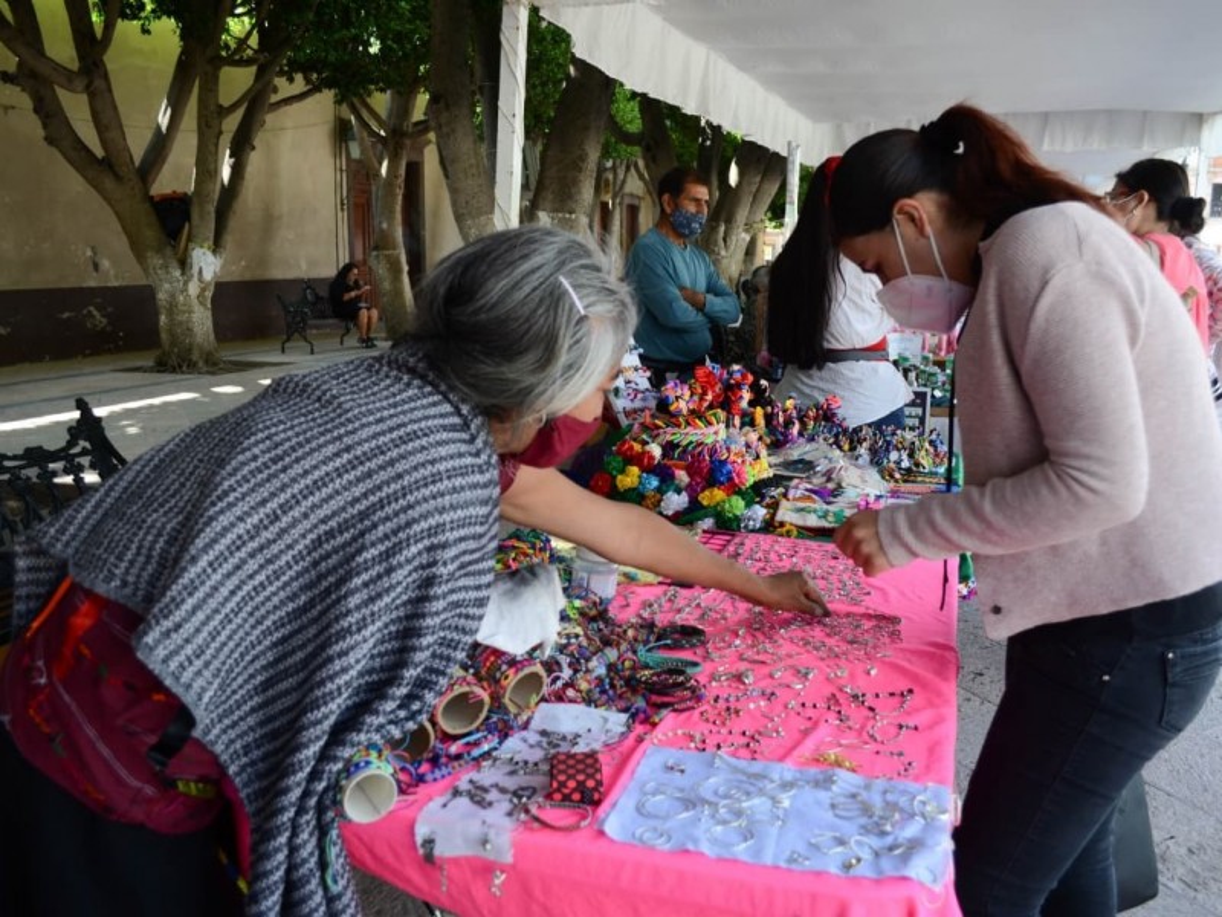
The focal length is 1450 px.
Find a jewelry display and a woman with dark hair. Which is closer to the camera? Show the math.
Jewelry display: at (784, 815), depth ≈ 198.8 cm
Woman with dark hair: at (831, 324), depth ≈ 388.3 cm
Depths: 198.8 < 388.3
Closer to the camera: jewelry display
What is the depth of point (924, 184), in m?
2.133
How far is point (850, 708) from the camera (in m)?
2.252
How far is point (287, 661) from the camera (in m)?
1.901
